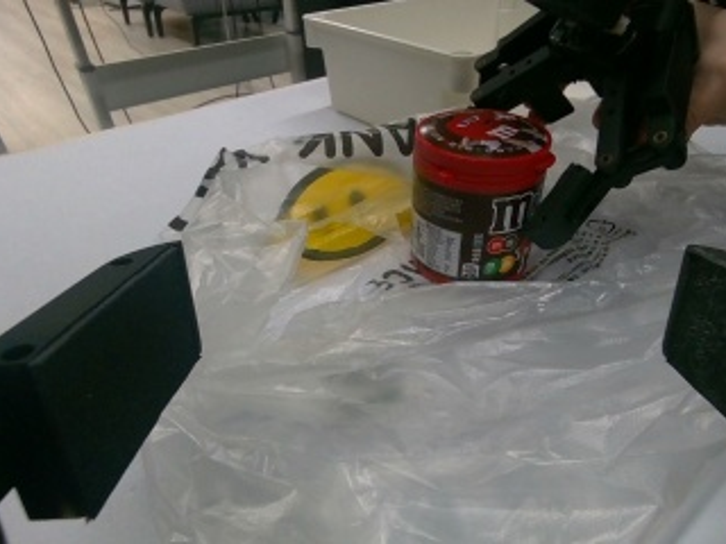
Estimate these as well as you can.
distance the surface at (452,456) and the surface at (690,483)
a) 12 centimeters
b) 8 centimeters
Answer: b
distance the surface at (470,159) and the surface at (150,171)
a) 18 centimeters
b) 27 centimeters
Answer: b
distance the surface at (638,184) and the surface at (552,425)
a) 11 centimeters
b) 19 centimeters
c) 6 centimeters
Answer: b
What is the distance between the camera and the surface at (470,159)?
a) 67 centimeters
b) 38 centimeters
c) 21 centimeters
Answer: c
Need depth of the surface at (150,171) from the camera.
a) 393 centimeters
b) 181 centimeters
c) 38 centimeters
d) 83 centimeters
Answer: c
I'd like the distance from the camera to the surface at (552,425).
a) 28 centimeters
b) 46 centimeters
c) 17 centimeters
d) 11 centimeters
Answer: c
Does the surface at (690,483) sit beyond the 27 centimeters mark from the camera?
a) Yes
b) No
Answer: b
